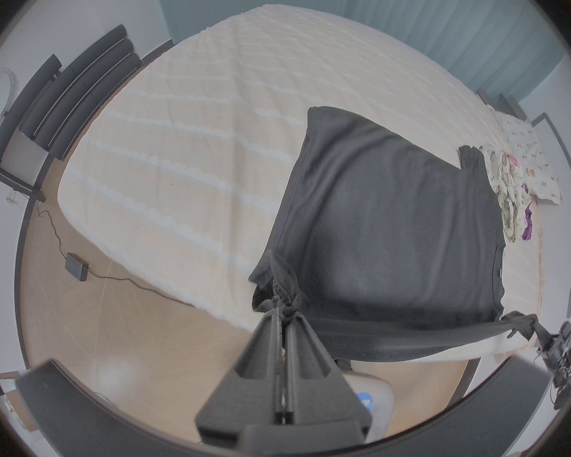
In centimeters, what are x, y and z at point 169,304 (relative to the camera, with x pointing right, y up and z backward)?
(-45.7, -30.3, -54.4)

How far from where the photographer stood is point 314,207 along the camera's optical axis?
0.686ft

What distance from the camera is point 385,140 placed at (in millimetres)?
248

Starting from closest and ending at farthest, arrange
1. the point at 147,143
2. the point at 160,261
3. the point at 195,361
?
1. the point at 160,261
2. the point at 147,143
3. the point at 195,361

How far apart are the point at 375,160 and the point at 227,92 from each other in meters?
0.295

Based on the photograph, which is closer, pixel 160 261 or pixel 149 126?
pixel 160 261

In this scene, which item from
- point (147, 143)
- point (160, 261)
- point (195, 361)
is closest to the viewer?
point (160, 261)

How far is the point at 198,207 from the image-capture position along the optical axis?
203mm

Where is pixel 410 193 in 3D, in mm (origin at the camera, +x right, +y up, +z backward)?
(205, 58, -233)

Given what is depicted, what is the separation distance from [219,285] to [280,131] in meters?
0.237

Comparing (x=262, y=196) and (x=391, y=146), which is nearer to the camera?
(x=262, y=196)

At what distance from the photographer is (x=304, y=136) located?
0.240 m

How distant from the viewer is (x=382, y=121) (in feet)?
0.883

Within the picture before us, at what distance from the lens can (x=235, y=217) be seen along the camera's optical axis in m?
0.202

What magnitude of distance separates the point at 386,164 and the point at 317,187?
136mm

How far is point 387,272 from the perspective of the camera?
19.7cm

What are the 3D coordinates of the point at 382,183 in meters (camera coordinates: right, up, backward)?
(0.149, 0.069, -0.231)

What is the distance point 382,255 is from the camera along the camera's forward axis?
0.667 ft

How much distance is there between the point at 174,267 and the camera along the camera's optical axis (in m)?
0.187

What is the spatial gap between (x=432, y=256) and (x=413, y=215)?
0.074m

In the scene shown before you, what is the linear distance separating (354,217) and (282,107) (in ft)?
0.725

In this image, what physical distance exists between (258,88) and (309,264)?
1.064 ft

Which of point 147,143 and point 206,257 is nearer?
point 206,257
